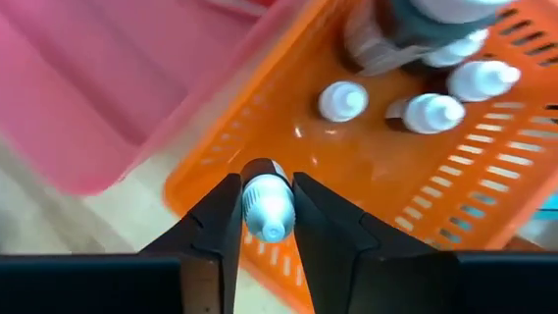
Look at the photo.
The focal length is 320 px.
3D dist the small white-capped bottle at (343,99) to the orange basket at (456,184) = 7.4 centimetres.
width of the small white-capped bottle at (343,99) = 2.1 centimetres.
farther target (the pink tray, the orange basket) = The pink tray.
